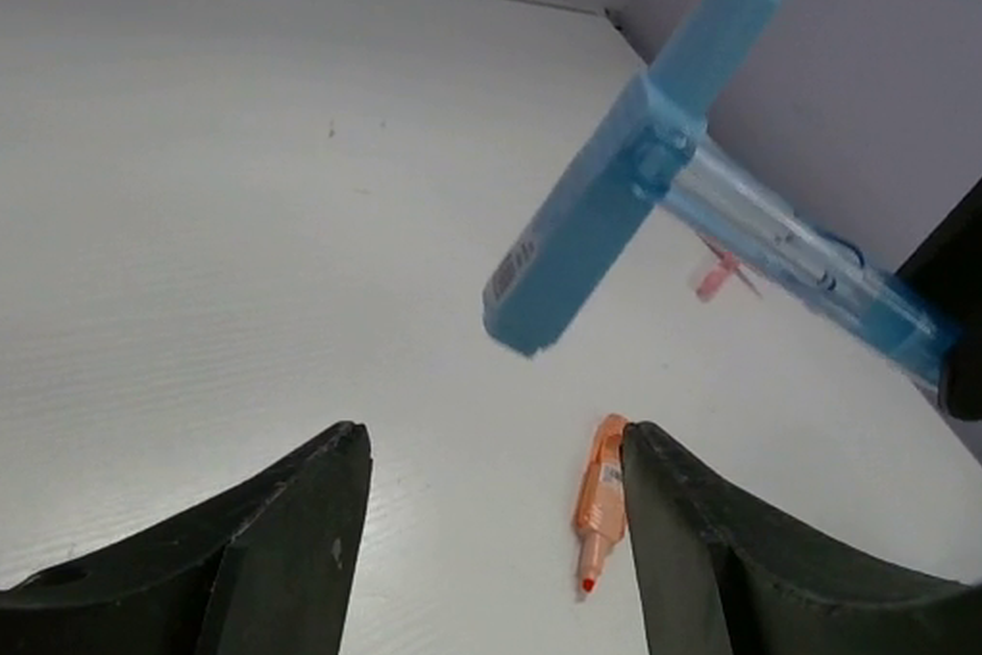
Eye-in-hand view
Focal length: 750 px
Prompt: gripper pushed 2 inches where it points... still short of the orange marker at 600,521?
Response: yes

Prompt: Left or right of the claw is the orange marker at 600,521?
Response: right

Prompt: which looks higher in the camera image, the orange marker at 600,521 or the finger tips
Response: the finger tips

